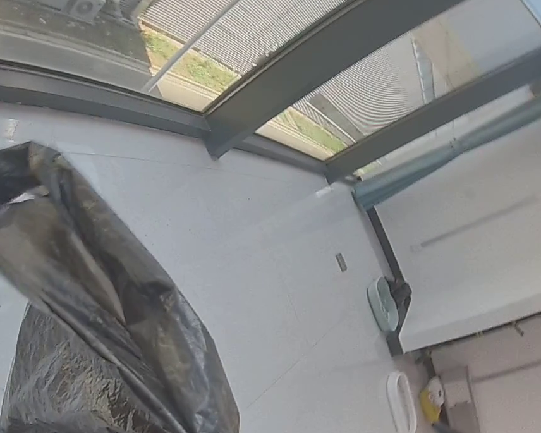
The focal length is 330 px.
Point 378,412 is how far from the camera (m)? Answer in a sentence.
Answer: From where the picture was taken, point 378,412 is about 1.65 metres away.
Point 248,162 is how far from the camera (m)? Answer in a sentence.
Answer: From where the picture was taken, point 248,162 is about 1.57 metres away.
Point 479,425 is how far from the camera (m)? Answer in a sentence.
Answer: From where the picture was taken, point 479,425 is about 2.78 metres away.
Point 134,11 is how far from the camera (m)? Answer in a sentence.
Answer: From where the picture was taken, point 134,11 is about 0.73 metres away.
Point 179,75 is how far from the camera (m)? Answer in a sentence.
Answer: From where the picture was taken, point 179,75 is about 1.04 metres away.
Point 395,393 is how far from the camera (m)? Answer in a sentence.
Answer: From where the picture was taken, point 395,393 is about 1.92 metres away.
